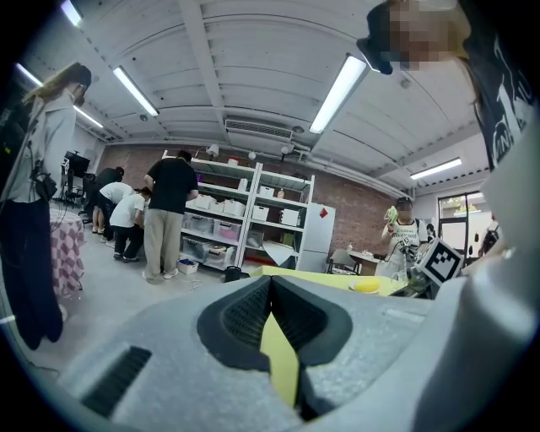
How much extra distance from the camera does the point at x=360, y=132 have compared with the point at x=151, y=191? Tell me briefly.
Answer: Around 0.64 meters, I think.
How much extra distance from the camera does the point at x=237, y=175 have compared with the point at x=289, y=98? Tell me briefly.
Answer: Around 1.00 meters, I think.
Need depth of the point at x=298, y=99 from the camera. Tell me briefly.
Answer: Close to 1.60 meters.
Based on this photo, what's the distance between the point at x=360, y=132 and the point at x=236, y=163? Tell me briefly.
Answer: That's roughly 2.43 meters.
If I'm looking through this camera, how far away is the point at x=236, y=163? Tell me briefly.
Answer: 2.30 meters.
